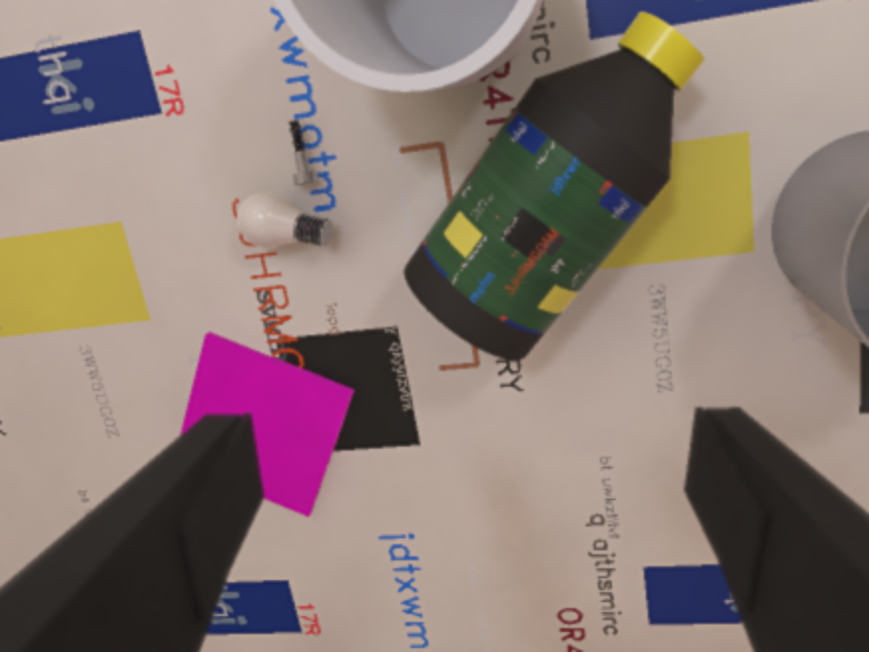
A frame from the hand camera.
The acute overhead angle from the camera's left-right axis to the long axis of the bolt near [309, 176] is 81°.
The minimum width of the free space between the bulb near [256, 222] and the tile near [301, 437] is 6.2 centimeters.
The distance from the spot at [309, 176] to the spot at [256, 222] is 3.2 centimeters.
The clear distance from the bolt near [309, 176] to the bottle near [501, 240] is 6.2 centimeters.
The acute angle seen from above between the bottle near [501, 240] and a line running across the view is 56°.
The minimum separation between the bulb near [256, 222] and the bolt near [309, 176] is 0.8 centimeters.
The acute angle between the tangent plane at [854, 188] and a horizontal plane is 90°.
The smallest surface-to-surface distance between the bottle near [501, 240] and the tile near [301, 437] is 8.6 centimeters.
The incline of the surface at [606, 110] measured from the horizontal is 38°.
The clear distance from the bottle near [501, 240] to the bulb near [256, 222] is 4.5 centimeters.
